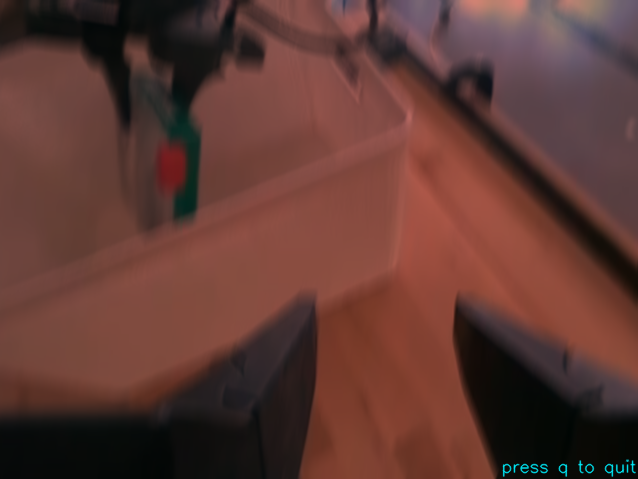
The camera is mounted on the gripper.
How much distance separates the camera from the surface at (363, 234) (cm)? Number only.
36.1
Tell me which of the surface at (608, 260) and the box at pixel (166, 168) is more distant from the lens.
surface at (608, 260)
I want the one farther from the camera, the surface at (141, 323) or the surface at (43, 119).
surface at (43, 119)
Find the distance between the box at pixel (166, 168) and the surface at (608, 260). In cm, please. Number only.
42.9
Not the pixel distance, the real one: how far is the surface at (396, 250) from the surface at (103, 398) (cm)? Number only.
33.6
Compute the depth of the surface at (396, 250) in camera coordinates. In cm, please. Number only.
42.0
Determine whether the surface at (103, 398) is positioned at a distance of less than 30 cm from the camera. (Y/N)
N
